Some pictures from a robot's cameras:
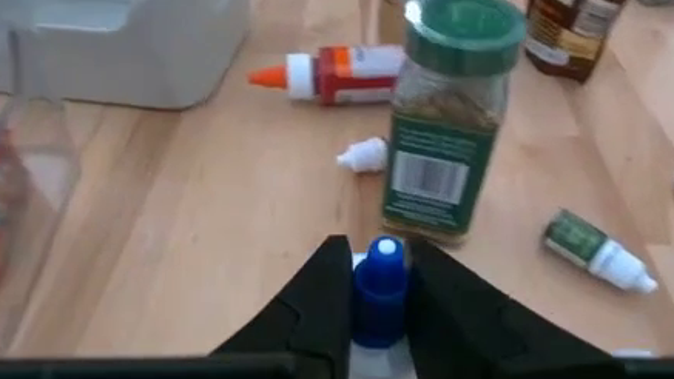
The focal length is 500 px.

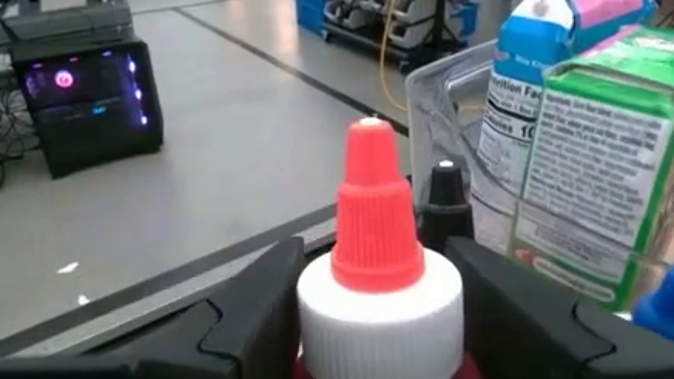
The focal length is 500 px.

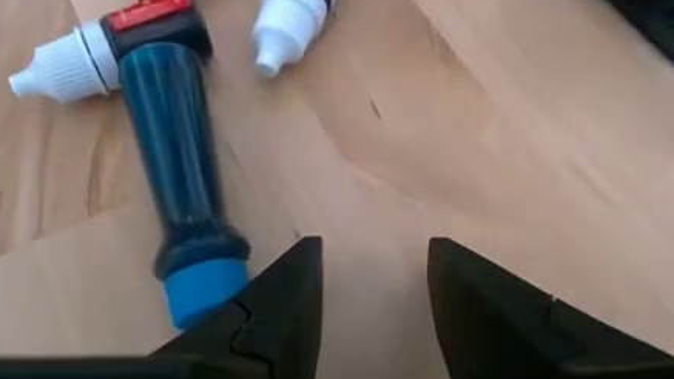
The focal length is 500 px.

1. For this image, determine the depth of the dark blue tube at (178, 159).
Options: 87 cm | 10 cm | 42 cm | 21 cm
10 cm
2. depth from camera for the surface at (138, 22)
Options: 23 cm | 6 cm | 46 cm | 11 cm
11 cm
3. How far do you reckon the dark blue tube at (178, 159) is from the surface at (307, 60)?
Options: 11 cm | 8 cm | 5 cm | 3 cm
5 cm
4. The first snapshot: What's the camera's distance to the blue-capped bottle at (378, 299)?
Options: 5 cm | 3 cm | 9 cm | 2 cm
9 cm
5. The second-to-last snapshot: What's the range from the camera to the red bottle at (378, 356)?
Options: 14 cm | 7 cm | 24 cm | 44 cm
7 cm
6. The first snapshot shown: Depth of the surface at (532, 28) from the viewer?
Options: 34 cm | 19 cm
34 cm
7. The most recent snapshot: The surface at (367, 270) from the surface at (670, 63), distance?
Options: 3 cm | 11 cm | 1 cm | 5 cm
11 cm
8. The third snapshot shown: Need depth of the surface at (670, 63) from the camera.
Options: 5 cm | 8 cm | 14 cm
14 cm
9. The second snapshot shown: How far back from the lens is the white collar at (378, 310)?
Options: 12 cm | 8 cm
8 cm
